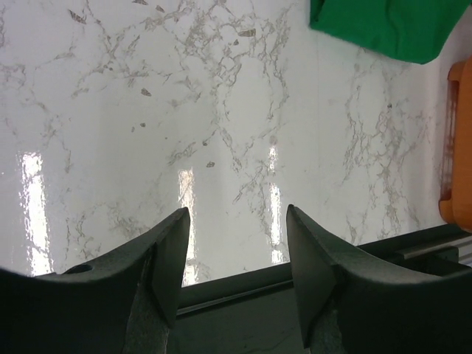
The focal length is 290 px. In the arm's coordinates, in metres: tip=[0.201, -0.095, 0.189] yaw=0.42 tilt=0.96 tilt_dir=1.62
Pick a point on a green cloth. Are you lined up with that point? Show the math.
Green cloth: pixel (405, 29)
Going straight down, the gripper lands at: (160, 193)
Gap right in the picture ≈ 0.336 m
Gap up in the picture ≈ 0.229 m
Picture right, in the arm's axes = (cos(yaw), sin(yaw)) = (cos(0.42), sin(0.42)) = (0.913, 0.408)
Picture up, in the arm's axes = (-sin(yaw), cos(yaw)) = (-0.408, 0.913)
Move = gap right × picture right + gap up × picture up = 0.336 × (0.913, 0.408) + 0.229 × (-0.408, 0.913) = (0.213, 0.346) m
Target = tip + move = (0.201, -0.095) + (0.213, 0.346) = (0.414, 0.251) m
Distance to move = √(0.213² + 0.346²) = 0.406 m
Lined up (within 0.02 m)? 0.406 ≥ 0.02, so no
